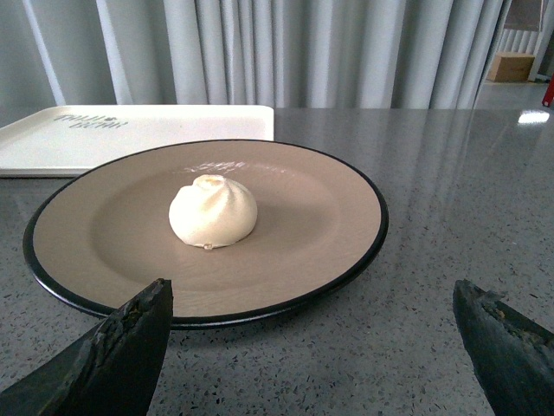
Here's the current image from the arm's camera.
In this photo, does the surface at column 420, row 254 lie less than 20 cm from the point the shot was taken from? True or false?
False.
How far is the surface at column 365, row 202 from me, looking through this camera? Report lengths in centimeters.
23.3 cm.
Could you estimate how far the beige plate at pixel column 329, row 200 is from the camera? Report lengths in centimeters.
26.0 cm.
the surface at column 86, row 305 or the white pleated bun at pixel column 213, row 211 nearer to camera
The surface at column 86, row 305.
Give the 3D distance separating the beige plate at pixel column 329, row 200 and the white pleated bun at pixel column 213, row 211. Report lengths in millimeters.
90 mm.
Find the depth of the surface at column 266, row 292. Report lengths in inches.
6.6 in.
